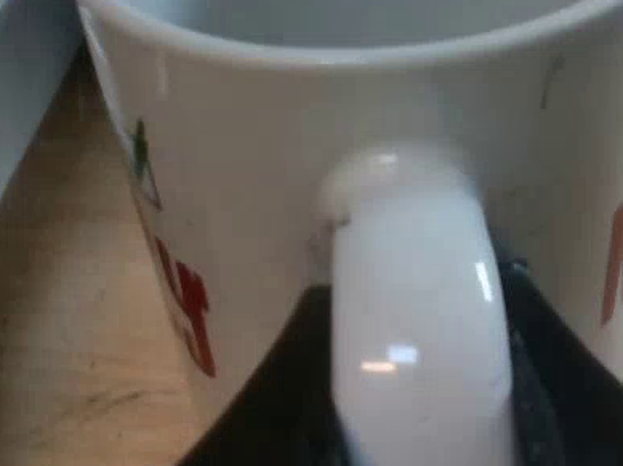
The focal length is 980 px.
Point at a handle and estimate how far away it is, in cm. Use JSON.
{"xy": [420, 321], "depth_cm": 8.7}
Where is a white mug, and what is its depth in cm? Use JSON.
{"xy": [380, 20], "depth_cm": 18.1}
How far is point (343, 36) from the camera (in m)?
0.182
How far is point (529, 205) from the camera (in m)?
0.123
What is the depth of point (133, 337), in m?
0.198
